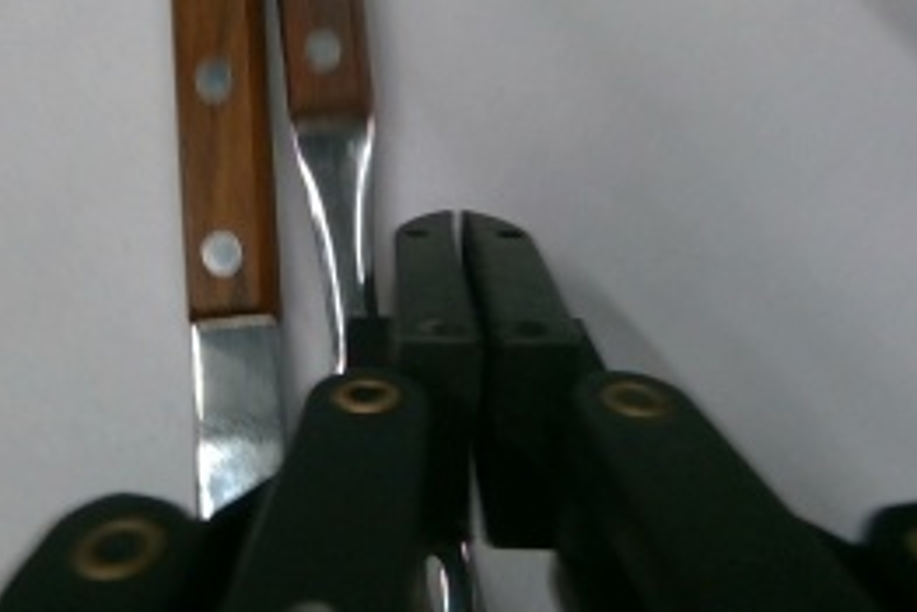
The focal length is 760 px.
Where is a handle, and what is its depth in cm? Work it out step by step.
Location: (232, 250)
Edges: (177, 59), (265, 54)
Apparent size = sqrt((265 - 177)^2 + (59 - 54)^2) = 88 px
Physical size ≈ 1.4 cm
Distance = focal length * physical size / apparent size = 760 * 1.4 / 88 = 12.1 cm
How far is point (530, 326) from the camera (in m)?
0.076
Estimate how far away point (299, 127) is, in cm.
12.1
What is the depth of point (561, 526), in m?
0.071
